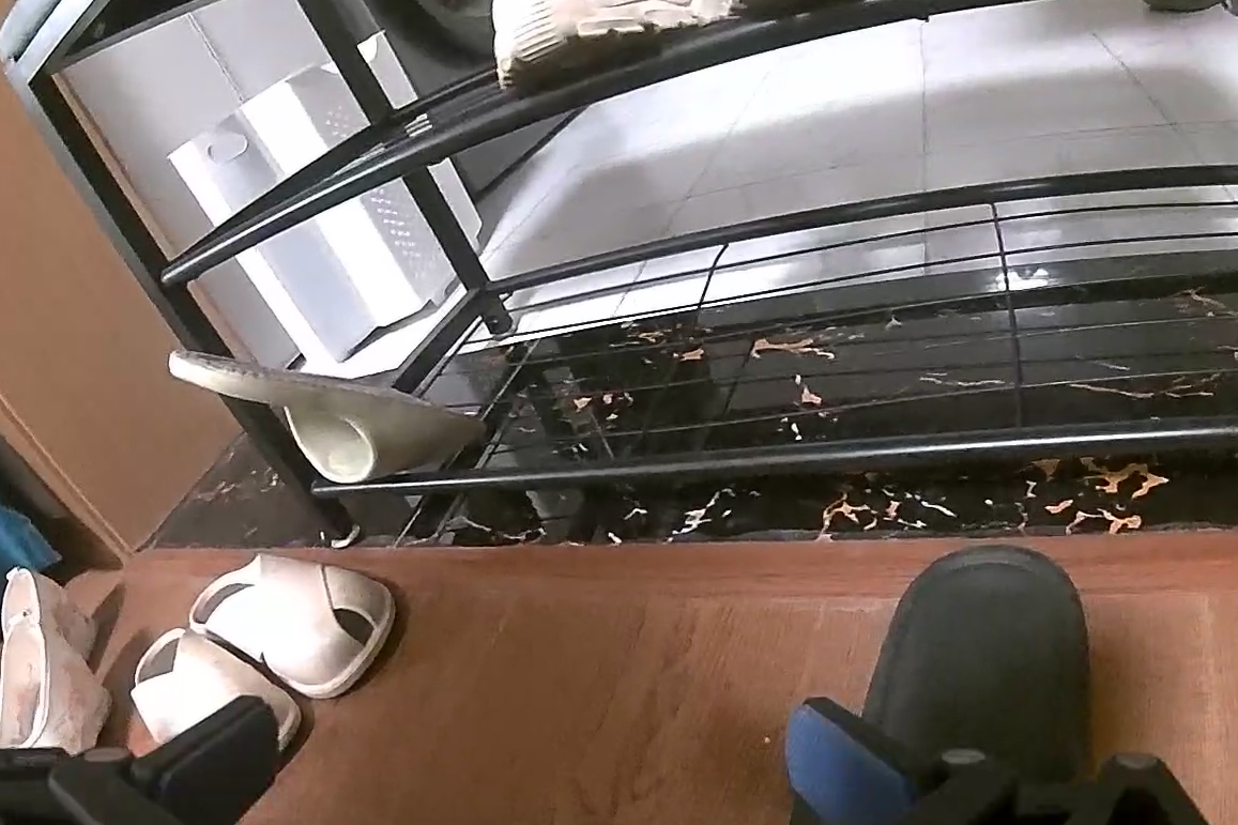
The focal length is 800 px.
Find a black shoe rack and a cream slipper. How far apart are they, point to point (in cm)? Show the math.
Black shoe rack: pixel (1200, 332), depth ~ 36.2 cm
Cream slipper: pixel (314, 622), depth ~ 48.5 cm
Difference across the image ~ 58.6 cm
Depth difference = 48.5 - 36.2 = 12.3 cm
Distance = sqrt(difference across the image**2 + depth difference**2) = sqrt(58.6**2 + 12.3**2) = 59.9 cm
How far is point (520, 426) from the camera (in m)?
0.648
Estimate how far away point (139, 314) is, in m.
0.845
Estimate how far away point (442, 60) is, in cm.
126.1
